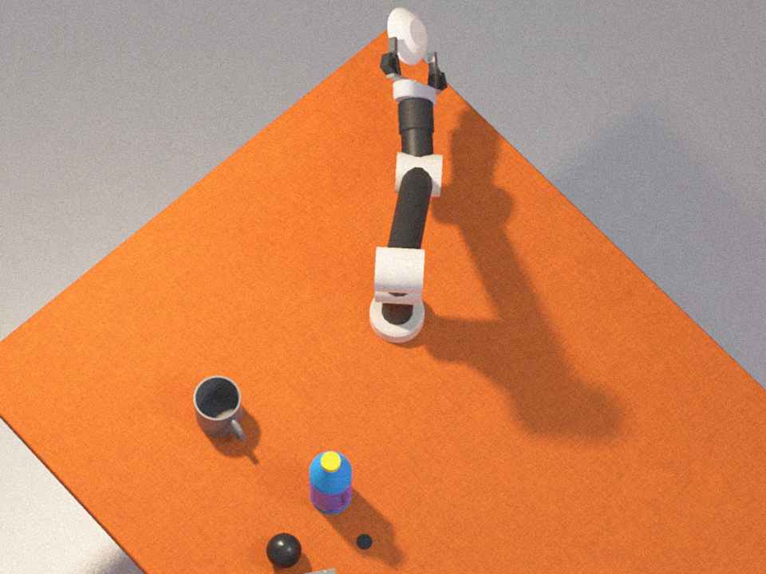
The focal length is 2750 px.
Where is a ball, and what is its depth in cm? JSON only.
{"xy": [283, 550], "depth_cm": 432.4}
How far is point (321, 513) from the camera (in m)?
4.407
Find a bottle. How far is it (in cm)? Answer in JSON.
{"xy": [330, 482], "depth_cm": 429.0}
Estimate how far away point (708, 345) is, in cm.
453.1
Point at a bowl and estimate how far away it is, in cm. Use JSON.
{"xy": [408, 35], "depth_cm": 454.3}
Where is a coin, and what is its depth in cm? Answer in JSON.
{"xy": [364, 541], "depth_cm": 438.8}
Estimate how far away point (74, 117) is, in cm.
569.1
